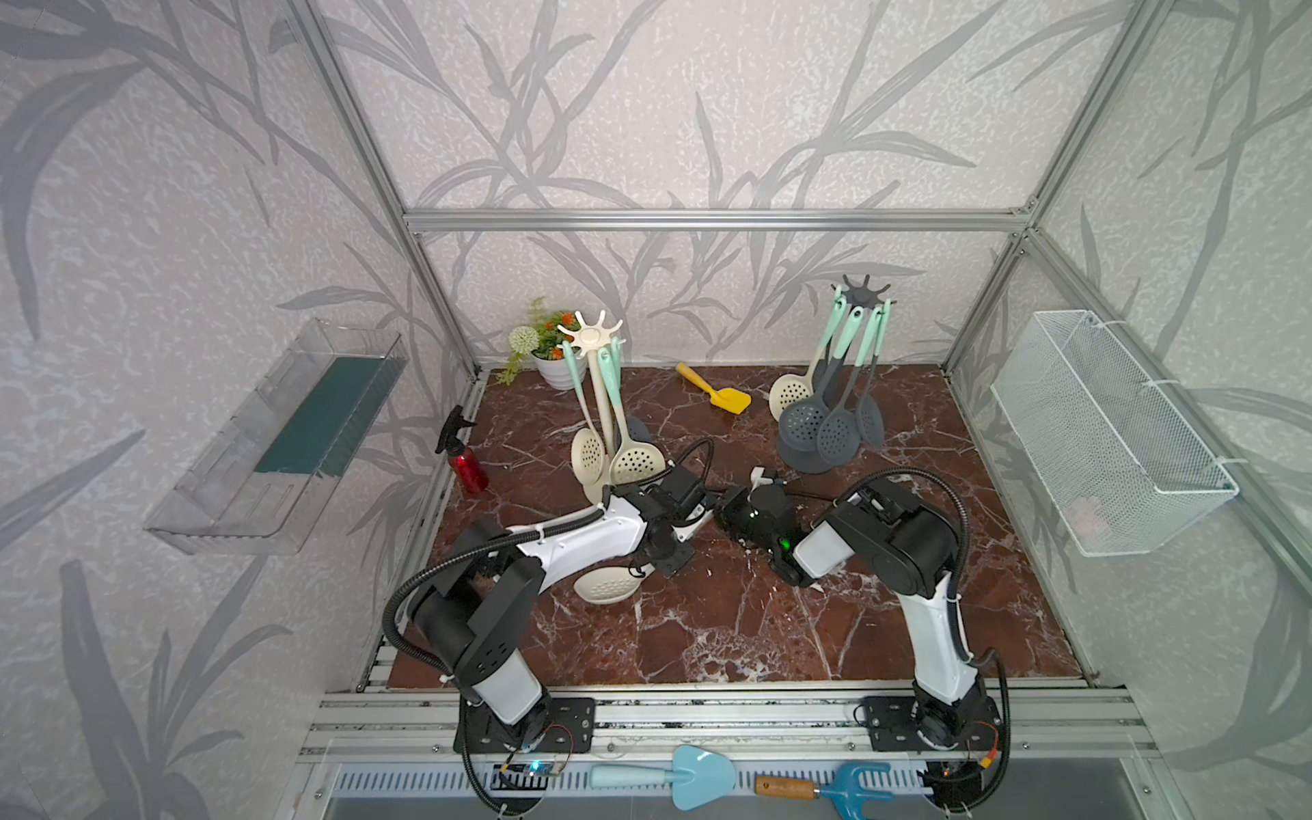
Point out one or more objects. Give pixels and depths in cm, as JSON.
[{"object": "dark grey utensil rack stand", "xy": [865, 296], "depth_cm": 77.2}]
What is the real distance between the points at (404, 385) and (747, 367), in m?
0.749
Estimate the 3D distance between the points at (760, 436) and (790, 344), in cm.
27.0
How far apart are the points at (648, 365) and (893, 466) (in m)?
0.605
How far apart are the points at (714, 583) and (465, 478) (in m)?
0.523
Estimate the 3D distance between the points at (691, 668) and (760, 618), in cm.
14.0
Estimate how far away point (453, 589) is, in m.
0.467
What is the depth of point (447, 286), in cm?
108.3
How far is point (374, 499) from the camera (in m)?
0.911
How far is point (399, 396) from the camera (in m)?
0.987
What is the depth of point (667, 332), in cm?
119.7
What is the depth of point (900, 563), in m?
0.537
